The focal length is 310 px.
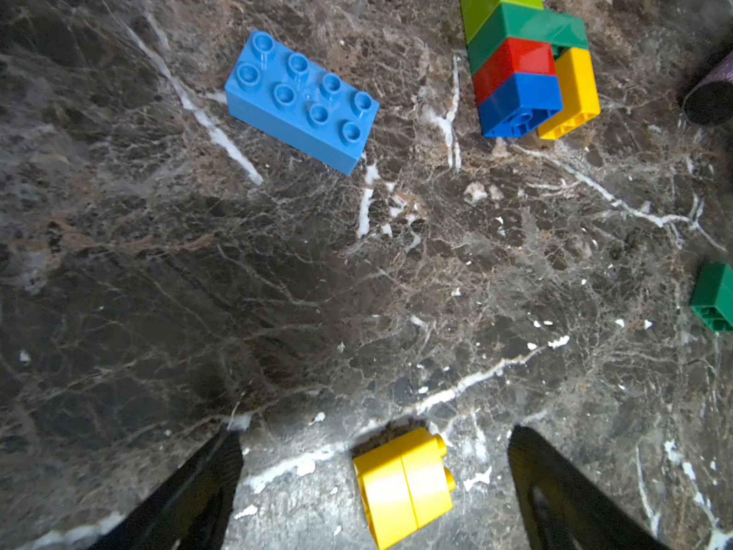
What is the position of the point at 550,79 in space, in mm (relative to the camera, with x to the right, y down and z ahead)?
(105, -104, 171)

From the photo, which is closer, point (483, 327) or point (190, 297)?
point (190, 297)

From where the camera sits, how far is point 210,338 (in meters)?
0.136

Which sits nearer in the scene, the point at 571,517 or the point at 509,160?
the point at 571,517

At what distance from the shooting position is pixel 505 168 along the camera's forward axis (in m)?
0.195

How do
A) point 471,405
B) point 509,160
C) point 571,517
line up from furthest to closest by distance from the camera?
point 509,160 > point 471,405 > point 571,517

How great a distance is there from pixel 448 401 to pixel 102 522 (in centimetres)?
15.4

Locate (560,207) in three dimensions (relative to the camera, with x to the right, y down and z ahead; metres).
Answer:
(0.132, -0.043, 0.206)

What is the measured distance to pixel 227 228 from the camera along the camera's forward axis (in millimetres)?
142

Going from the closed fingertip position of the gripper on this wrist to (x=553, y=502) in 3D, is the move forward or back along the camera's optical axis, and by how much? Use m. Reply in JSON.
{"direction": "back", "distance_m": 0.022}

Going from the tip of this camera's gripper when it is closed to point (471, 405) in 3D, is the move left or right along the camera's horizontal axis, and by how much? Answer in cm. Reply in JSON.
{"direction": "right", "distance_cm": 5.7}

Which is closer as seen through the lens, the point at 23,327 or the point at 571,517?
the point at 571,517

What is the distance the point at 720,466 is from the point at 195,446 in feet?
1.171

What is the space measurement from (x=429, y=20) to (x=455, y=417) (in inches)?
8.74

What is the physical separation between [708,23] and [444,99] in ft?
1.090

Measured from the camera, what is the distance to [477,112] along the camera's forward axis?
0.193m

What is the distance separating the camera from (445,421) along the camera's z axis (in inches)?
6.54

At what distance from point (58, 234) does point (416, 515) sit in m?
0.186

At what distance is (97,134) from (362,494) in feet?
0.618

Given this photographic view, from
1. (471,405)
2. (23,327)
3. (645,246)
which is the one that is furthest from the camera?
(645,246)

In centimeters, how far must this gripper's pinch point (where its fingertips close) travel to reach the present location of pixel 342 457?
6.3

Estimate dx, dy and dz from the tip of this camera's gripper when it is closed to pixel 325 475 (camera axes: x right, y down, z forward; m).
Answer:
(-0.020, 0.039, 0.049)

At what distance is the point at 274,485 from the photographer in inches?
5.44

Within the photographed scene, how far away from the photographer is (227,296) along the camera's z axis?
13.9 cm

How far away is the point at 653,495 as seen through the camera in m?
0.207

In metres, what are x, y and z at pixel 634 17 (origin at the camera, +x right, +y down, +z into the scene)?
(0.229, -0.206, 0.254)

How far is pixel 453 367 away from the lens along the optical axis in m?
0.170
